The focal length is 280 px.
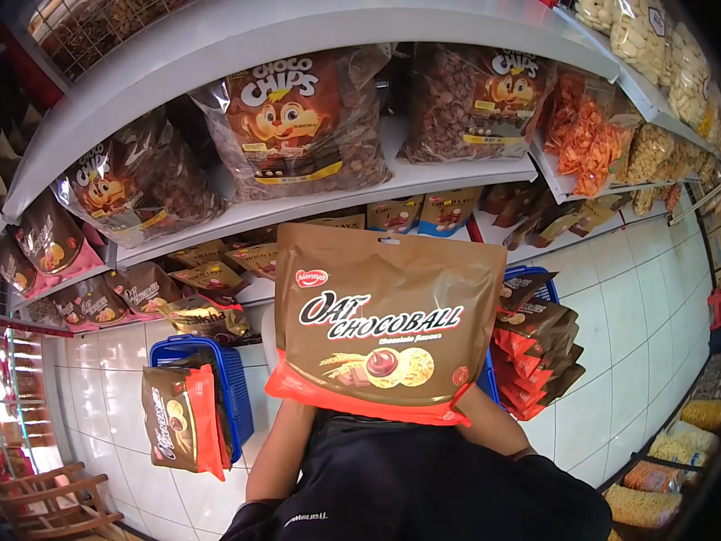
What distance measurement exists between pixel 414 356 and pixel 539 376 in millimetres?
570

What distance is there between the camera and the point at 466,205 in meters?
0.749

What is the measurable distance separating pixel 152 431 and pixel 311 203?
0.720 metres

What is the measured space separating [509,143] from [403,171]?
195mm

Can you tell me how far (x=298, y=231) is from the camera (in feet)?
1.219

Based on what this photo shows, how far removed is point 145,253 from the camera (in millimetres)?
427

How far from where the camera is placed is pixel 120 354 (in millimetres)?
1701

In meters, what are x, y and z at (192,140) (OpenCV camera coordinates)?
(-0.286, -0.228, 0.376)

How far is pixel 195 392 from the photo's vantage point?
0.539 metres

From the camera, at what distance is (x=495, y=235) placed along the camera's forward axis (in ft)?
2.923

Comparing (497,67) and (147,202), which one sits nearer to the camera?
(497,67)

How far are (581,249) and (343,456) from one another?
134.3 centimetres

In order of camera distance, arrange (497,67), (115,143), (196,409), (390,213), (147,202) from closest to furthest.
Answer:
1. (115,143)
2. (497,67)
3. (147,202)
4. (196,409)
5. (390,213)

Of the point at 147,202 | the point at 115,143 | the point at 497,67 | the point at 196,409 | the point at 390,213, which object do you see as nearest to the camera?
the point at 115,143

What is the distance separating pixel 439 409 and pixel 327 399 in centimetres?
15.2

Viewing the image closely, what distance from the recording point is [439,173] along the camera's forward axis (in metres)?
0.447

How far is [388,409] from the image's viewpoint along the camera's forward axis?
1.092ft

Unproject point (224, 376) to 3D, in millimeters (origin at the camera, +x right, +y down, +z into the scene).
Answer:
(-372, 296, 663)

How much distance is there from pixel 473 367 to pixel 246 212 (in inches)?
16.44

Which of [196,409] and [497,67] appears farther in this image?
[196,409]

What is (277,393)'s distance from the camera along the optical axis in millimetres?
369

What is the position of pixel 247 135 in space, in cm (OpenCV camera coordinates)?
(-12.2, -15.0, 26.2)

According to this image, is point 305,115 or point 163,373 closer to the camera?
point 305,115
